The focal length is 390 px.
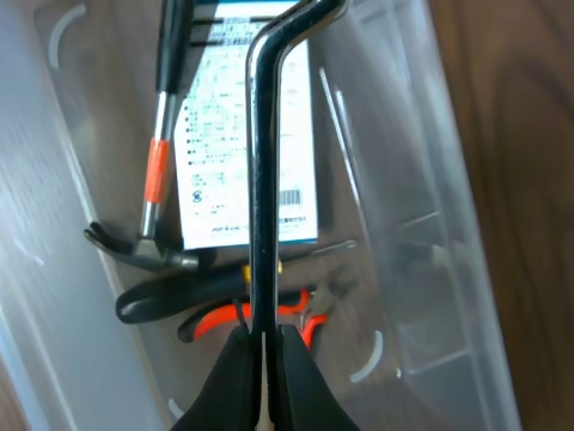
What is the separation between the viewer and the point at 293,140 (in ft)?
0.705

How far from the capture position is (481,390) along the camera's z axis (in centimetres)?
28.2

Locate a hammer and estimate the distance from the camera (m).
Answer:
[159, 168], 0.204 m

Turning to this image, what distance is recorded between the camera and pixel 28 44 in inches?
8.32

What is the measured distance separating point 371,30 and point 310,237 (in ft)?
0.441

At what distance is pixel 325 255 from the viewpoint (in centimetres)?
25.3

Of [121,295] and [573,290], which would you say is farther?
[573,290]

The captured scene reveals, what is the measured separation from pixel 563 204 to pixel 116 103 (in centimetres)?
30.1

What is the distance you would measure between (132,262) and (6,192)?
3.45 inches

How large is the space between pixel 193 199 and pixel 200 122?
0.041m

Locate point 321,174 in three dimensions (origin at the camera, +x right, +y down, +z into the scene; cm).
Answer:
(2.1, -2.6, 24.7)

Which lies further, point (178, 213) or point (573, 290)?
point (573, 290)

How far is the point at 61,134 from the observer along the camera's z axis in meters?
0.219

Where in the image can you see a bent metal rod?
(262, 181)

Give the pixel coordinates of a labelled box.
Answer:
[240,155]

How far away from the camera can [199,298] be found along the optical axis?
0.712 feet

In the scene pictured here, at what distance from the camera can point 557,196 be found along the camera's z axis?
27.6cm

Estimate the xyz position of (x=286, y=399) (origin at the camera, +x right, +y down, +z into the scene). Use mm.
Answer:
(0, 29, 61)

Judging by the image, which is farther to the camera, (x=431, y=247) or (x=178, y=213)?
(x=431, y=247)

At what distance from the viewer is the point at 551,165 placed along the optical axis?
27.3 centimetres
